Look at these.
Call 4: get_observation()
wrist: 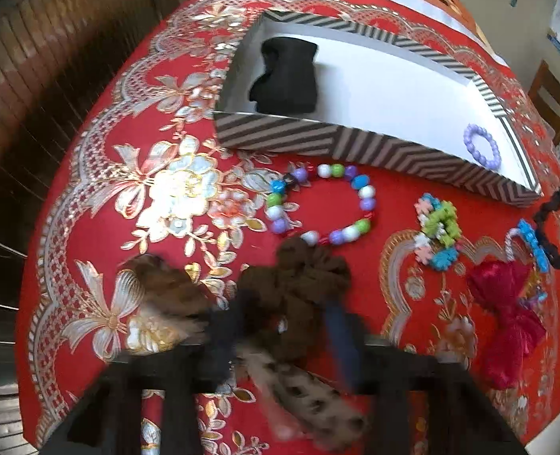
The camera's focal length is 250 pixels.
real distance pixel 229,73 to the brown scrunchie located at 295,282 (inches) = 6.3
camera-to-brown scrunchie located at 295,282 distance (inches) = 5.0
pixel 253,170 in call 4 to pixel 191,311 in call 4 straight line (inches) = 3.9
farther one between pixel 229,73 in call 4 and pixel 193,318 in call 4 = pixel 229,73 in call 4
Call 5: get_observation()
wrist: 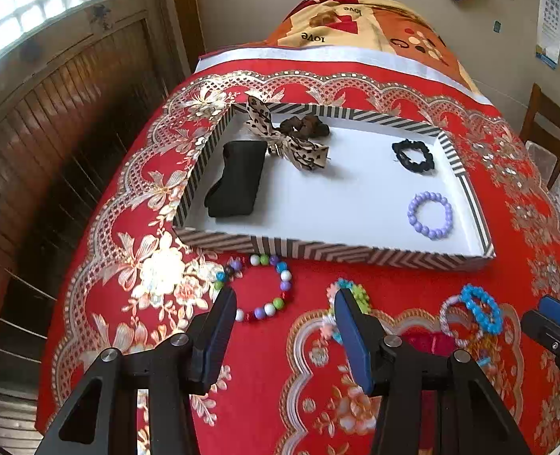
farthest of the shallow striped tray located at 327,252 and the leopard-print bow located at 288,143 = leopard-print bow
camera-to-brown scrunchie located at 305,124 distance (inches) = 11.9
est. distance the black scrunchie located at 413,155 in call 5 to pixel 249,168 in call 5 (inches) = 9.4
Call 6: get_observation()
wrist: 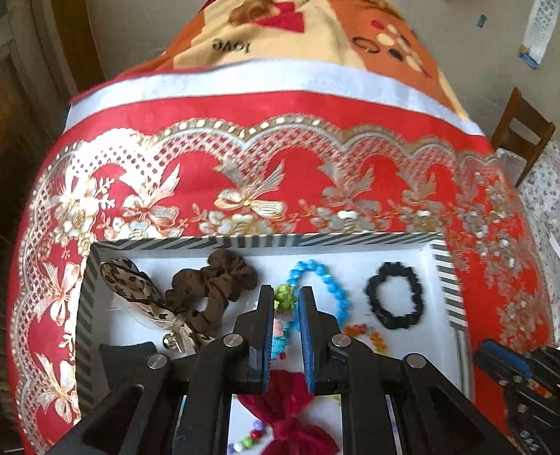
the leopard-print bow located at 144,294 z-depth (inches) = 6.1
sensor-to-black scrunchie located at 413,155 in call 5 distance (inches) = 12.3
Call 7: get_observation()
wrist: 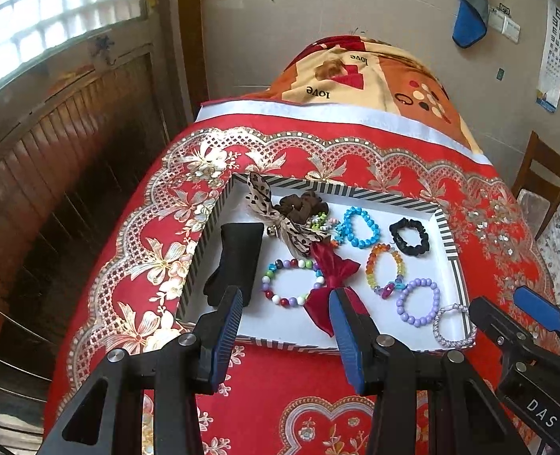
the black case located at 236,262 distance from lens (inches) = 10.2
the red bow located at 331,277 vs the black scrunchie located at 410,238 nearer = red bow
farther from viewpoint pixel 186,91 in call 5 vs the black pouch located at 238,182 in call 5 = pixel 186,91 in call 5
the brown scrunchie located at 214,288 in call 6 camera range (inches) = 6.6
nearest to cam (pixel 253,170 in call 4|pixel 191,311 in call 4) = pixel 191,311 in call 4
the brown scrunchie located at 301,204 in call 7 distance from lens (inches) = 12.9
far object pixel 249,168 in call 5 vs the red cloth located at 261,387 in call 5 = pixel 249,168 in call 5
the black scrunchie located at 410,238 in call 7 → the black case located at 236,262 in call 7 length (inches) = 9.9
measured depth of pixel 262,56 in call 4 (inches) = 8.6
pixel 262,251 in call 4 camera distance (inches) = 5.8
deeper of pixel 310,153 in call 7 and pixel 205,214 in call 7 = pixel 310,153 in call 7
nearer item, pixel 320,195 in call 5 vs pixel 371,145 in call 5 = pixel 320,195 in call 5
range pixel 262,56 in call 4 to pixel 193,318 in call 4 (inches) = 10.1
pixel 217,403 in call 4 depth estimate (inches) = 4.4
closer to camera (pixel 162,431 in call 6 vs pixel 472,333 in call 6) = pixel 162,431 in call 6
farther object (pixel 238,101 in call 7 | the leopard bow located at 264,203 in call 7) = pixel 238,101 in call 7
